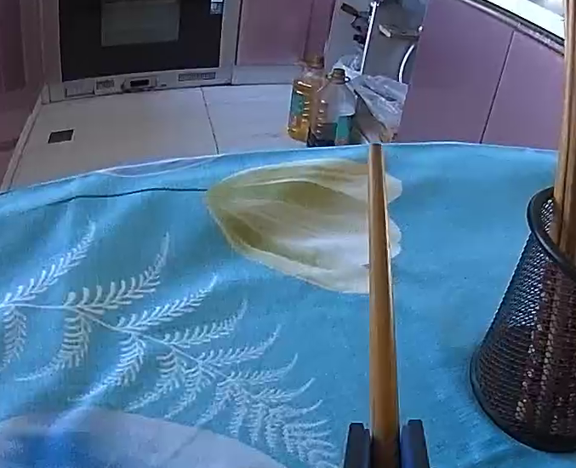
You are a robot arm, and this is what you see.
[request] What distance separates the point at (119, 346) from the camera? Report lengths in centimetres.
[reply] 24.0
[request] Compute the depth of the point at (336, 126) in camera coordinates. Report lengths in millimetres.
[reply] 1848
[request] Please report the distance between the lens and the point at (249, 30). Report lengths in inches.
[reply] 90.1
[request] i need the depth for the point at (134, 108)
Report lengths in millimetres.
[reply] 2170
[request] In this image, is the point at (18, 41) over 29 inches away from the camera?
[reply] yes
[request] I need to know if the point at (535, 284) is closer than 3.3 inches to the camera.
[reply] no
